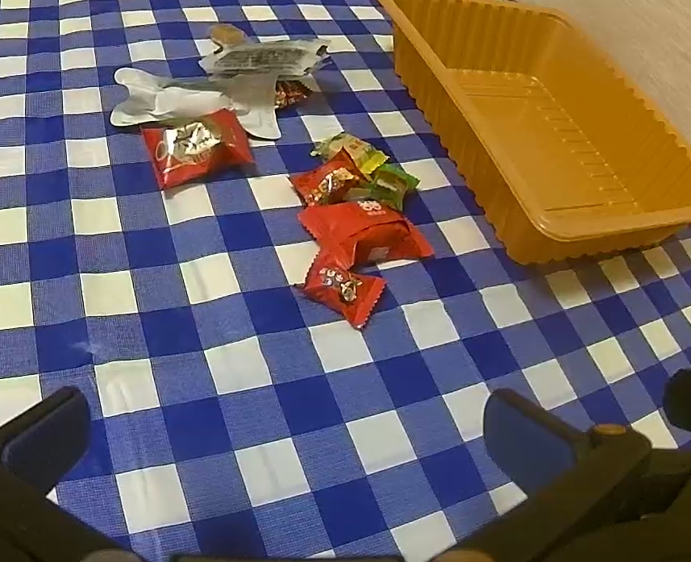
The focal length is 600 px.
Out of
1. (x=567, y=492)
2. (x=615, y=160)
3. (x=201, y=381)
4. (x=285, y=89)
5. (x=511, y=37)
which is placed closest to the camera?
(x=567, y=492)

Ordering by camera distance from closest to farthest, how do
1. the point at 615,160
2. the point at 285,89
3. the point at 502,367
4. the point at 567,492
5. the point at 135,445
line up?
1. the point at 567,492
2. the point at 135,445
3. the point at 502,367
4. the point at 285,89
5. the point at 615,160

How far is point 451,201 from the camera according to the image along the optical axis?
40.7 centimetres

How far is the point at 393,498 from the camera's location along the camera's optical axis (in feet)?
0.884

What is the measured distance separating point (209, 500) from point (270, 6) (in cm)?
44.7

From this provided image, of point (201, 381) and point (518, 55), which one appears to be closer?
point (201, 381)

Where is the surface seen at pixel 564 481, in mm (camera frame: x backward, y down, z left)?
(-79, 29, -32)

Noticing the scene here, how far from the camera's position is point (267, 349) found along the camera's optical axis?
303 millimetres

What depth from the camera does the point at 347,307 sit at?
1.055ft

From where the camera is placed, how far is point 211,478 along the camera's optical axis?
255 mm

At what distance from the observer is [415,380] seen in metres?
0.313

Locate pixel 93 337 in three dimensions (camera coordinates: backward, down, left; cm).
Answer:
(-28.1, 2.9, 12.5)

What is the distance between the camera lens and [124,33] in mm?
445

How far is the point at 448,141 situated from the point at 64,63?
299 millimetres

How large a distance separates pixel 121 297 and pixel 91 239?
45mm

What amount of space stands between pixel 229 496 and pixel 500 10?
18.20 inches

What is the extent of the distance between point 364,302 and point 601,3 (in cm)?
48.1

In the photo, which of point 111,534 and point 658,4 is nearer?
point 111,534

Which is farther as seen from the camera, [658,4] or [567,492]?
[658,4]

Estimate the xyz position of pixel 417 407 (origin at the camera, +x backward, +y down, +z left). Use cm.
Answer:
(-30.3, 6.5, -3.7)

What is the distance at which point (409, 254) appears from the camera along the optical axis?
1.188 ft

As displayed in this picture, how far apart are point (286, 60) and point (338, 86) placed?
7.5 centimetres

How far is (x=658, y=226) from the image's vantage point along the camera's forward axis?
0.347 meters
